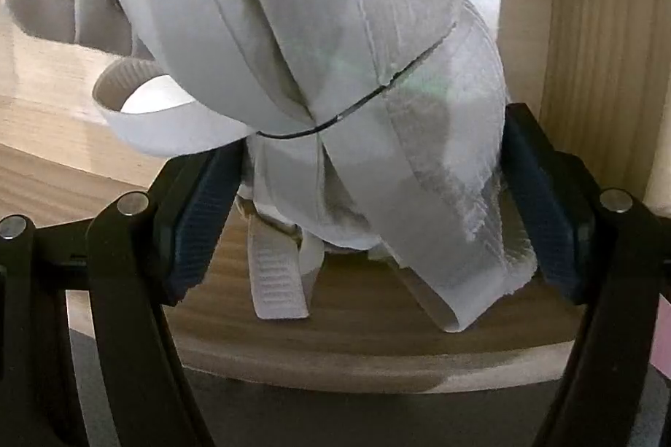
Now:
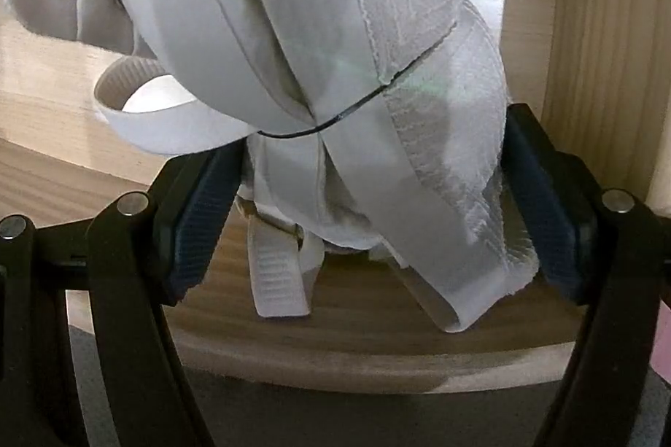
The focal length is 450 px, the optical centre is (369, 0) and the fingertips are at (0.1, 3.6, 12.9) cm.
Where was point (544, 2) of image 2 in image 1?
[541, 0]
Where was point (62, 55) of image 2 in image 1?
[60, 58]
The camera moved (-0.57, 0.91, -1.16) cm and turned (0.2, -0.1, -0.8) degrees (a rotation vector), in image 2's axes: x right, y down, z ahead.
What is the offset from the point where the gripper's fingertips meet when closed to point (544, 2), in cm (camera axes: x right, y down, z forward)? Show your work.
In image 1: (541, 0)
Lens distortion: small
Without the rotation = (541, 0) rotated by (-0.2, 0.1, 0.8) degrees = (542, 4)
Disparity in x = 542 - 544 = -2 px, too small to triangulate
Depth by eye ≈ 16.3 cm
Right of the camera ≈ 6.7 cm
Down from the camera ≈ 0.1 cm
From the fingertips = (right, down, depth) - fingertips = (6.7, 0.1, 16.3) - (0.1, 3.6, 12.9) = (6.6, -3.5, 3.4) cm
If I closed now, would that point be between the fingertips? no
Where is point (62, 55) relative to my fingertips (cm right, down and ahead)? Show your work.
In image 1: (60, 58)
Lens distortion: too large to triangulate
Depth by eye ≈ 17.1 cm
Right of the camera ≈ -14.2 cm
Down from the camera ≈ 2.5 cm
From the fingertips = (right, down, depth) - fingertips = (-14.2, 2.5, 17.1) - (0.1, 3.6, 12.9) = (-14.3, -1.1, 4.2) cm
If I closed now, would that point be between the fingertips? no
